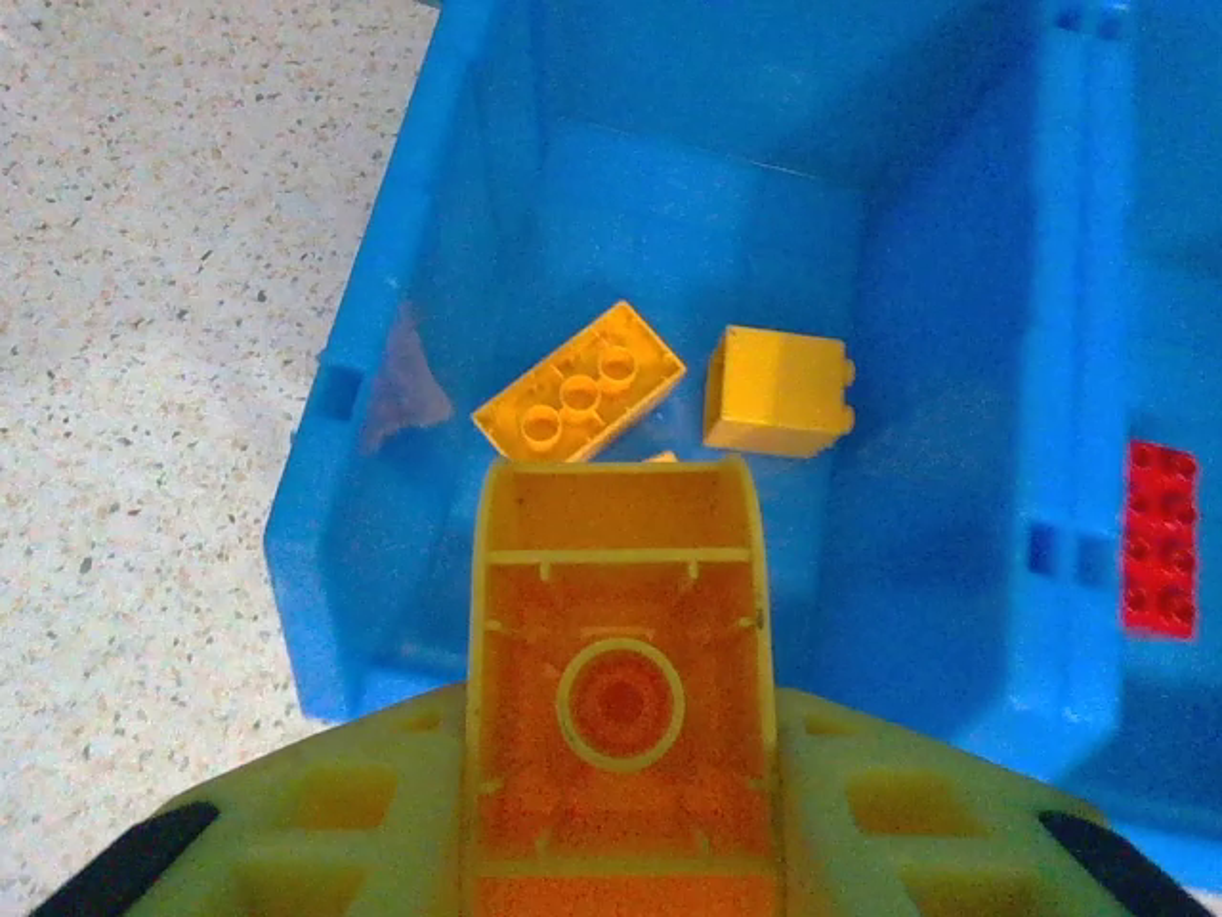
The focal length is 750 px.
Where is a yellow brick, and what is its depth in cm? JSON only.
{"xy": [774, 392], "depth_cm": 23.5}
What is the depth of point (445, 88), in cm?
16.2
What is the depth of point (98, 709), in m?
0.227
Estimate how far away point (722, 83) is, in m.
0.252
